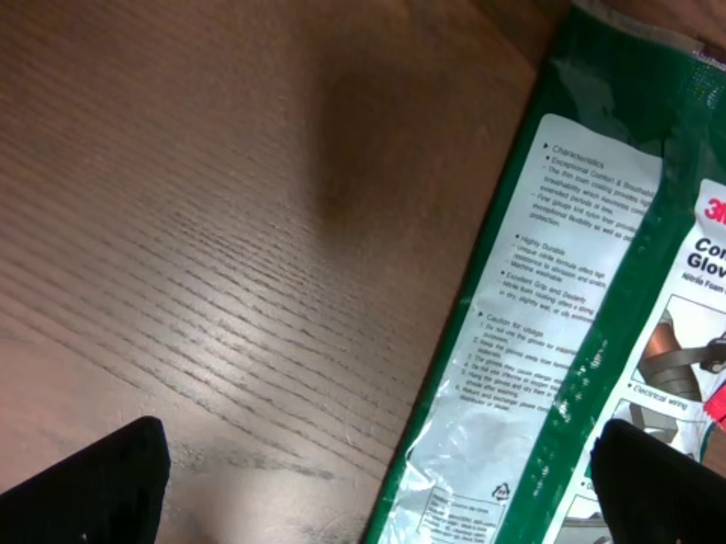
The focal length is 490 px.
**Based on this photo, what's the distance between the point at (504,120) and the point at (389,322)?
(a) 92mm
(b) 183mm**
(a)

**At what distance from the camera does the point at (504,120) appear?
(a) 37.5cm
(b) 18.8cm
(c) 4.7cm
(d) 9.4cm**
(b)

